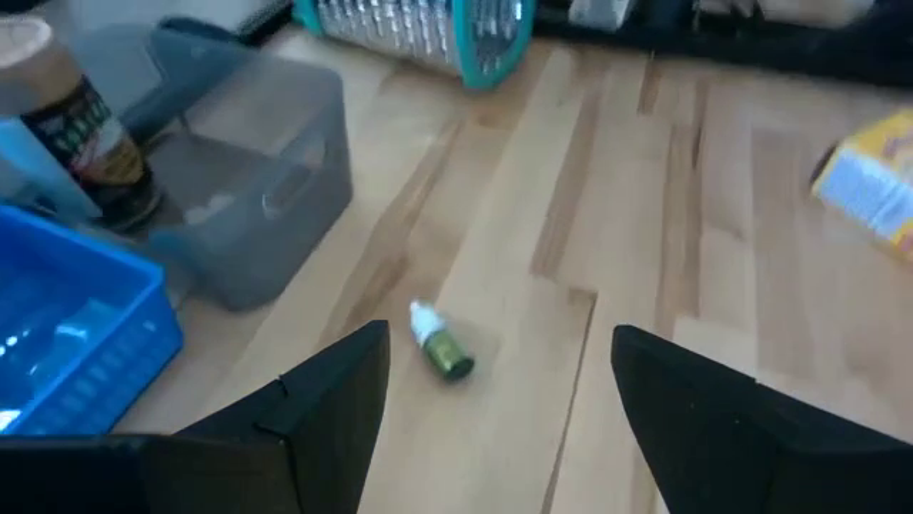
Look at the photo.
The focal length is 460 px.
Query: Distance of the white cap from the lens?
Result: 244 millimetres
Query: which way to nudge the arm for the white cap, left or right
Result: left
